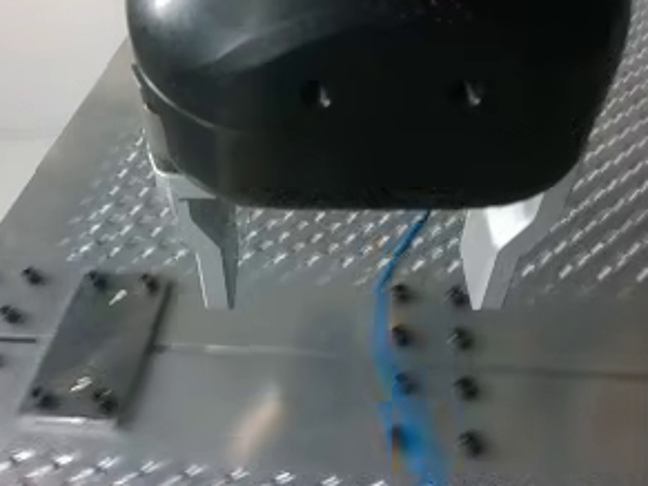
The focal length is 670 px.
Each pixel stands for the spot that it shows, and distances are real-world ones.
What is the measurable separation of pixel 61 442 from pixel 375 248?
0.198 metres

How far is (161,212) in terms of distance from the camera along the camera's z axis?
0.433 m

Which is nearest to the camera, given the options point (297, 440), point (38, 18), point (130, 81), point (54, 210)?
point (297, 440)

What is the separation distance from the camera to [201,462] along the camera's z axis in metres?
0.296

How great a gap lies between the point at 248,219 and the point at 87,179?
0.125 meters

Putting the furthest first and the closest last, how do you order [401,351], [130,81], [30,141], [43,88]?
[30,141], [43,88], [130,81], [401,351]

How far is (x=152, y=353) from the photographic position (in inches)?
13.55

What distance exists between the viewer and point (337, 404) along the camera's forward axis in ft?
1.040

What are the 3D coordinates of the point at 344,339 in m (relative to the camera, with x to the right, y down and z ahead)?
(0.010, 0.050, 0.347)

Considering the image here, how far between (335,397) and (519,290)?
12.1 centimetres

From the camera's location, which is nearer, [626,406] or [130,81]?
[626,406]

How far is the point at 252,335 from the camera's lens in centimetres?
35.1

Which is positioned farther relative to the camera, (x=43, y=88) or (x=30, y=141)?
(x=30, y=141)

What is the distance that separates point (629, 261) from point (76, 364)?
0.301m

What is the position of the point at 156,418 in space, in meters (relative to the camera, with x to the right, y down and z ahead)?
(-0.079, 0.082, 0.315)

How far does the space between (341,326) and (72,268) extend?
6.52 inches

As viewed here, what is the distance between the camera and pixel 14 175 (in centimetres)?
164.4

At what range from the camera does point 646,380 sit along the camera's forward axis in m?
0.322

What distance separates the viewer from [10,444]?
1.006ft

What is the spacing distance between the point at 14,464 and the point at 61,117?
5.099 feet

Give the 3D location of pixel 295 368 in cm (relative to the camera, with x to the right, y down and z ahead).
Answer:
(-1.4, 6.3, 33.4)

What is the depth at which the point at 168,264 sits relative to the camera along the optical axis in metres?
0.394

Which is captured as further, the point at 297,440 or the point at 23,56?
the point at 23,56
